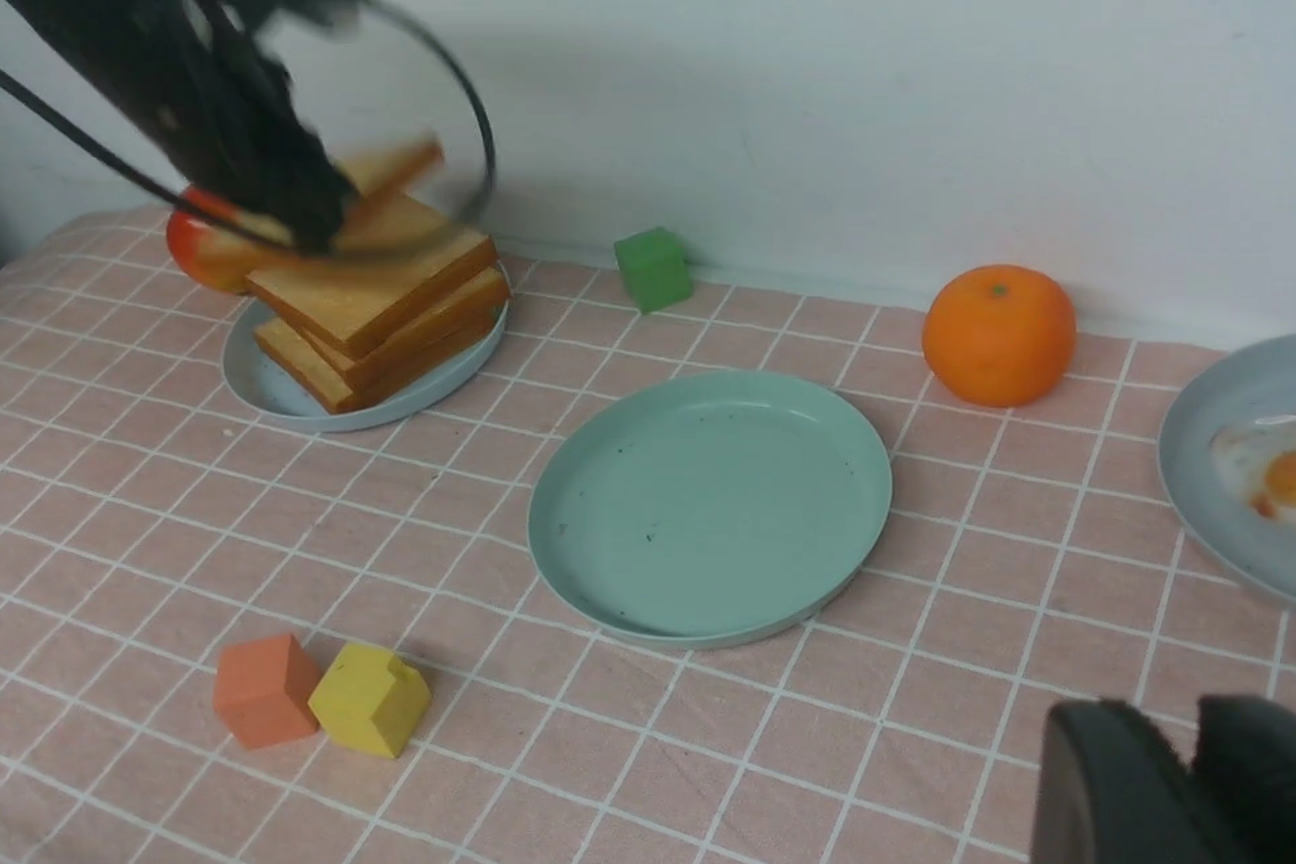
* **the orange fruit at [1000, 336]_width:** 3.0 inches.
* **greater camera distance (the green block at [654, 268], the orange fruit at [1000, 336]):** The green block.
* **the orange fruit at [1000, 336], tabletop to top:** 2.3 inches.
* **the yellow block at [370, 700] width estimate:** 1.9 inches.
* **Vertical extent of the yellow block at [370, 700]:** 1.4 inches.
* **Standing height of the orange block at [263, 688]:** 1.4 inches.
